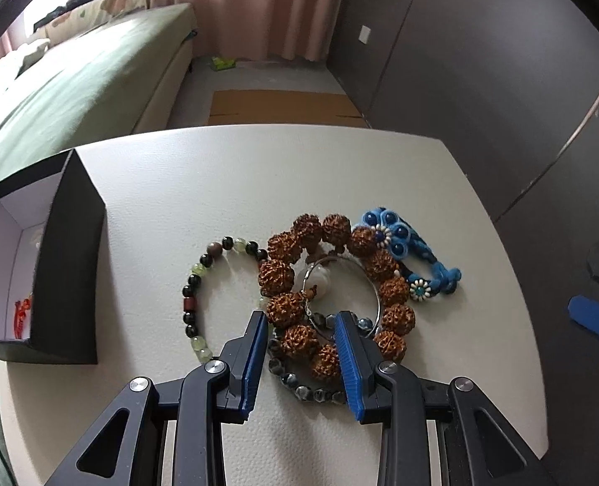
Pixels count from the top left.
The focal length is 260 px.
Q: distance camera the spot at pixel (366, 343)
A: 9.0 cm
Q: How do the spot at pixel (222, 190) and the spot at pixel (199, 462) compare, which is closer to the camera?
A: The spot at pixel (199, 462)
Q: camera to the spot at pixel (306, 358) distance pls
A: 11.7 cm
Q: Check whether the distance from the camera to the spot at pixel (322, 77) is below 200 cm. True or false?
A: True
